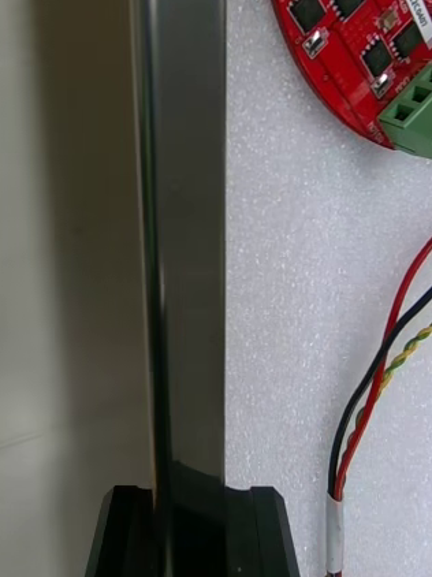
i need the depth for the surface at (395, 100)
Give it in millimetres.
Around 151mm
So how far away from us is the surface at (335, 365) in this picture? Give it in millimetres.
Around 188mm
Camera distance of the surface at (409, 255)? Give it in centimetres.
Around 18.5cm
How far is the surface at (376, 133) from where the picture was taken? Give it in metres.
Around 0.156m
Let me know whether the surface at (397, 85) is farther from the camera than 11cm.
Yes
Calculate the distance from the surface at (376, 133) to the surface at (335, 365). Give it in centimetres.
Around 7.8cm
